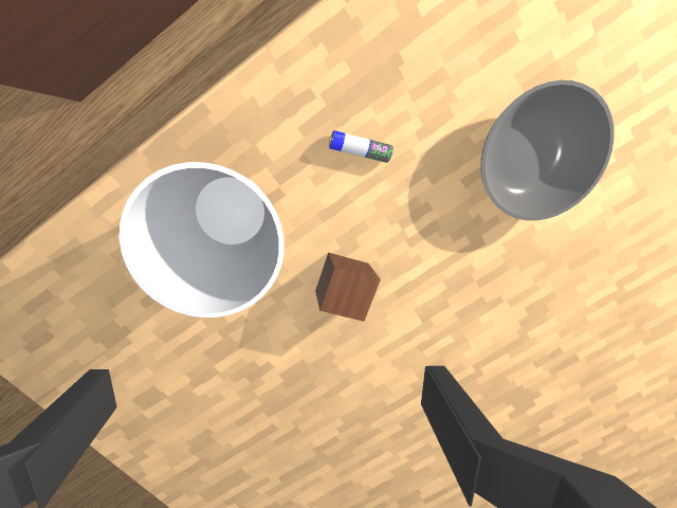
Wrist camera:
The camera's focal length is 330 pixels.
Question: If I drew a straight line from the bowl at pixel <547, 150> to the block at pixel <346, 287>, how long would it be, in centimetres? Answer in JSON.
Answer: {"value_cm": 20.7}

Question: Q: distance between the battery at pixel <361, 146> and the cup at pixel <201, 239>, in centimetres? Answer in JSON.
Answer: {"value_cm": 15.0}

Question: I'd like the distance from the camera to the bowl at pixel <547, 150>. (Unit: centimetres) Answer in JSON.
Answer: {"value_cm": 30.0}

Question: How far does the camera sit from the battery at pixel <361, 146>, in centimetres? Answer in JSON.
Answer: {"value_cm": 26.2}

